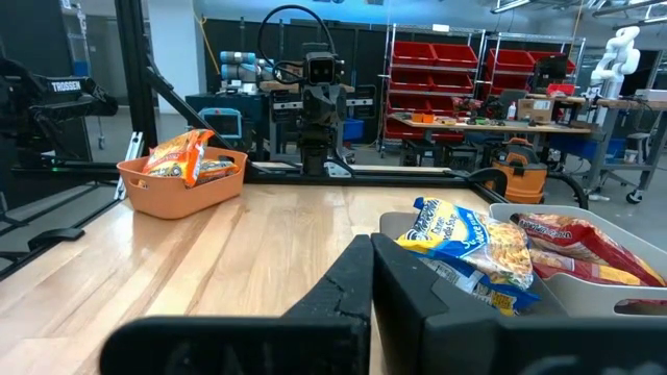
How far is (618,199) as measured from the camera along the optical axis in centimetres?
332.2

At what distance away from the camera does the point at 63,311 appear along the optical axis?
0.338 metres

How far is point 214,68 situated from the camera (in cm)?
454.4

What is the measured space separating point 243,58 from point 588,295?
9.021ft

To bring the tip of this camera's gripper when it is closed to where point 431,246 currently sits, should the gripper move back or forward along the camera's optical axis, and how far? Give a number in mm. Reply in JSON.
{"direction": "forward", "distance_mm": 157}

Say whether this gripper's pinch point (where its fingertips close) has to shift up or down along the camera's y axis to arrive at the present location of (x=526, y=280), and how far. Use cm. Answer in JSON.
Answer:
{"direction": "down", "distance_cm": 4.9}

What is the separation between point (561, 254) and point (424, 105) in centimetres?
420.5

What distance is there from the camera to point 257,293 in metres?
0.385

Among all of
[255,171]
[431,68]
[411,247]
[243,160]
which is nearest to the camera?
[411,247]

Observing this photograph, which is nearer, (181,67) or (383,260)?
(383,260)

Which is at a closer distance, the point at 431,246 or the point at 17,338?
the point at 431,246

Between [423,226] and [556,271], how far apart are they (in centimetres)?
14.7

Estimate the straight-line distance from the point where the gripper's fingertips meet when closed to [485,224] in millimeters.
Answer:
250

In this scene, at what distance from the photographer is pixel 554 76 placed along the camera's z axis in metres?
3.867

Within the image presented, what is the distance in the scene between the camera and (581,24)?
4.496 meters

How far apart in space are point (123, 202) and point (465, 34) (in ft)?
15.746

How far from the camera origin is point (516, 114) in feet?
11.021

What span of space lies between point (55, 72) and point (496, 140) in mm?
3781

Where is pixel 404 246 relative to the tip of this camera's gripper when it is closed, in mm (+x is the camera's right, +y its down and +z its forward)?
(45, 27, 157)

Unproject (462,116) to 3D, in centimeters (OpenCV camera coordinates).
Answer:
(126.7, -72.5, 333.8)

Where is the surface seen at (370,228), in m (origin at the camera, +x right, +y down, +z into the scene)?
(0.060, 0.066, 0.562)

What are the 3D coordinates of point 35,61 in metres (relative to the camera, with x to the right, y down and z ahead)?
(-2.213, -0.943, 2.473)

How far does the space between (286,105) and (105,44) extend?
4540mm

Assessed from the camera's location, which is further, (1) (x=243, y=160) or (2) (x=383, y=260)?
(1) (x=243, y=160)

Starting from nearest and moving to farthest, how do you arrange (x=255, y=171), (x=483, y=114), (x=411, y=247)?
(x=411, y=247), (x=255, y=171), (x=483, y=114)

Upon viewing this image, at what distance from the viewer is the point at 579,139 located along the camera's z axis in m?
3.270

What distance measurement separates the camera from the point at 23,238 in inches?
85.29
